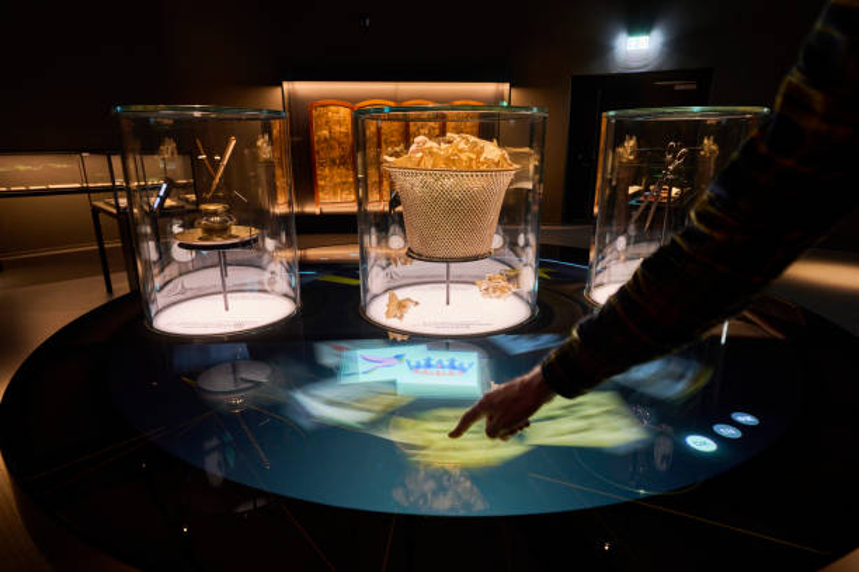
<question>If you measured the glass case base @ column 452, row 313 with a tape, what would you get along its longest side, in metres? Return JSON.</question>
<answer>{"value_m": 0.42}</answer>
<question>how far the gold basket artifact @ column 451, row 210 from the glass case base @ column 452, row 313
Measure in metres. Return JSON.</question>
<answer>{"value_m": 0.30}</answer>
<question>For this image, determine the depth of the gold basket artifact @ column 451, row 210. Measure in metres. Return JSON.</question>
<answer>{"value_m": 1.36}</answer>
